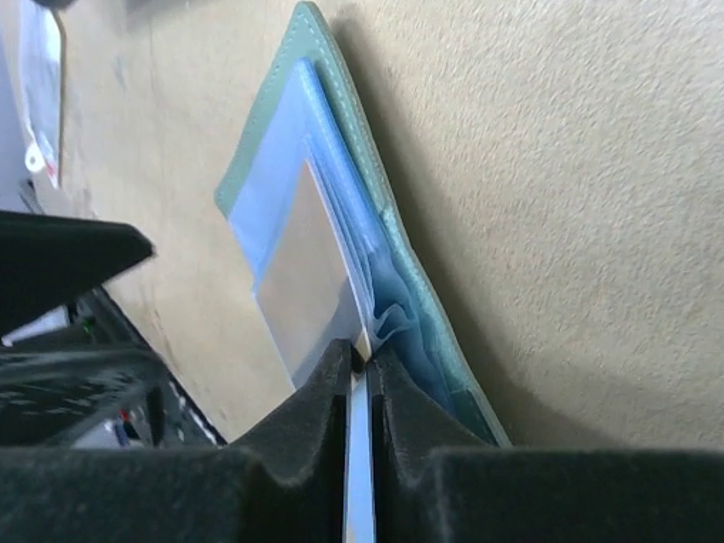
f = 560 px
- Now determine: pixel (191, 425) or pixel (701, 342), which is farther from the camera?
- Pixel (191, 425)
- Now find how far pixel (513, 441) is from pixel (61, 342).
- 37.9 centimeters
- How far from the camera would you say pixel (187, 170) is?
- 25.1 centimeters
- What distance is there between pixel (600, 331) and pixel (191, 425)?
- 28.5 centimeters
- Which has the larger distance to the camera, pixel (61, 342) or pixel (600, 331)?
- Pixel (61, 342)
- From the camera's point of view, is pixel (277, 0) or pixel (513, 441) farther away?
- Pixel (277, 0)
